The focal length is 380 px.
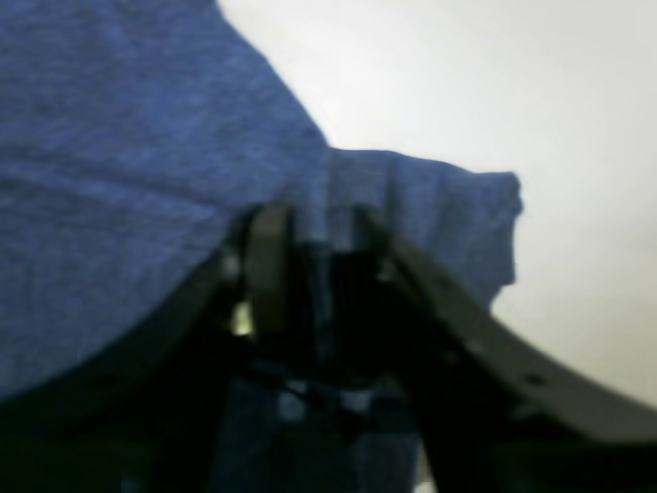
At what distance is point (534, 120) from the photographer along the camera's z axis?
115 millimetres

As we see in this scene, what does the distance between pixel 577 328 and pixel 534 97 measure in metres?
0.079

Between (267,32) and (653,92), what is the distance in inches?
4.82

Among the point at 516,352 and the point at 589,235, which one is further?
the point at 589,235

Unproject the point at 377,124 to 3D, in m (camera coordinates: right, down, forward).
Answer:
(0.015, -0.037, 0.113)

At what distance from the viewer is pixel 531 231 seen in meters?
0.120

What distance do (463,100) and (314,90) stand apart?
0.046m

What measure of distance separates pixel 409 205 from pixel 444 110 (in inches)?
1.30

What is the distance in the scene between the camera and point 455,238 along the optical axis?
0.110m

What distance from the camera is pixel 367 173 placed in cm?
10.7

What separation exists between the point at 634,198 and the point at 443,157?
0.067 metres

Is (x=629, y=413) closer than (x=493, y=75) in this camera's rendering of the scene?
Yes

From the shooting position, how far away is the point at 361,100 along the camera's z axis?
0.113 m

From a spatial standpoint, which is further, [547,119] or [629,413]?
[547,119]

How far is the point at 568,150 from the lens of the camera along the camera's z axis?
0.117m

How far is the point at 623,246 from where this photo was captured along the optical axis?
0.123 meters

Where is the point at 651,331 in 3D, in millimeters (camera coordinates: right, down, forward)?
(115, 30, 129)

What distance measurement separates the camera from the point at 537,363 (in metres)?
0.060

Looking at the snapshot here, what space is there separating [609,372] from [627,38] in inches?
4.41

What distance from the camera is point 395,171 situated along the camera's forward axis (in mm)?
109

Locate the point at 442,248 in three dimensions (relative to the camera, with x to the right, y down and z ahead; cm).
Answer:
(3.4, 0.1, 11.0)
